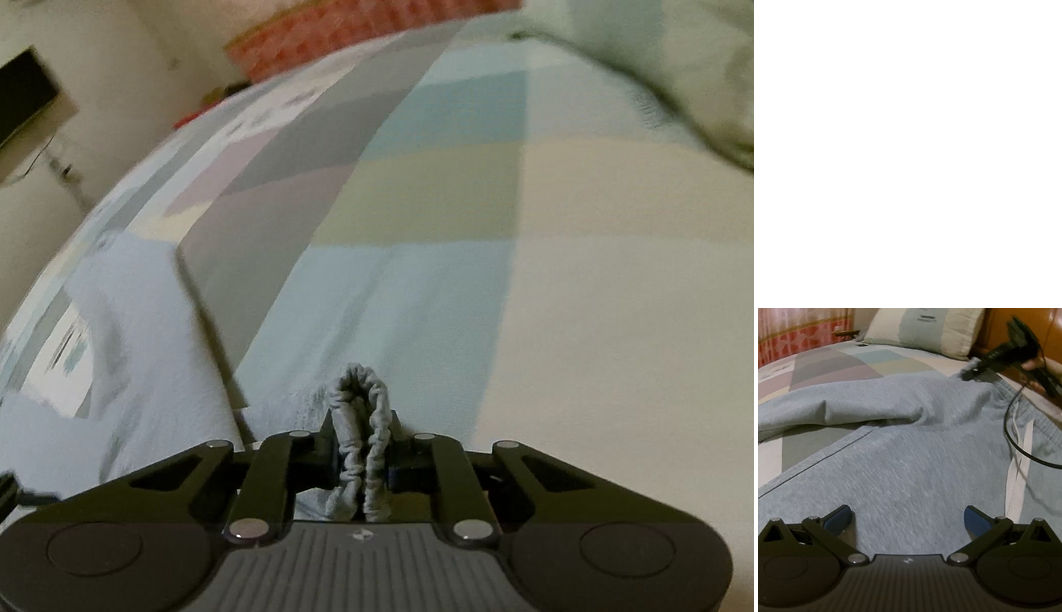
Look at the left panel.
The range from the camera to the patchwork bed cover at x=528, y=262 is 9 inches.
Weighing the surface at x=285, y=441 against the surface at x=334, y=7 for camera distance, the nearer is the surface at x=285, y=441.
Of the surface at x=434, y=408 and the surface at x=313, y=358, the camera is farther from the surface at x=313, y=358.
